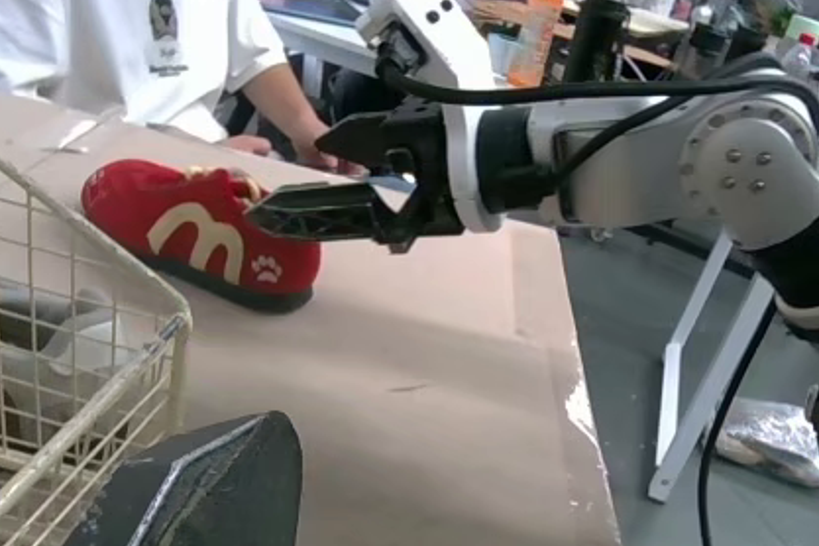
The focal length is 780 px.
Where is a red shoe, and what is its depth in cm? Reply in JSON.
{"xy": [179, 220], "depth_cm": 42.5}
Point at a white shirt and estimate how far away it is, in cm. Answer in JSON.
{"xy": [95, 10], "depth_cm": 90.8}
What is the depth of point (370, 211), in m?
0.351
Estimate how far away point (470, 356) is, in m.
0.455
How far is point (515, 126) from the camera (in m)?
0.326
